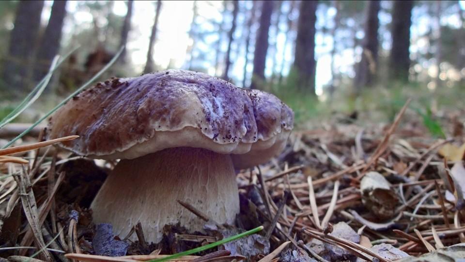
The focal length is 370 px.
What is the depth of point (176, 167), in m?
0.198
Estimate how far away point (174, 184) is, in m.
0.195
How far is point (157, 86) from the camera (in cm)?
17.0
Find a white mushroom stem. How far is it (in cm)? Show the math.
Pixel: (163, 191)
Edge pixels: (90, 205), (234, 179)
Size in pixels = sqrt((234 - 90)^2 + (205 - 179)^2) = 146 px
True size: about 7.8 cm
Depth = focal length * true size / size in pixels = 370 * 7.8 / 146 = 19.8 cm
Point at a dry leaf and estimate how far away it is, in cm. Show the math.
Pixel: (378, 195)
Edge pixels: (367, 173), (390, 217)
Size in pixels = sqrt((390 - 367)^2 + (217 - 173)^2) = 50 px
True size: about 3.1 cm
Depth = focal length * true size / size in pixels = 370 * 3.1 / 50 = 22.9 cm
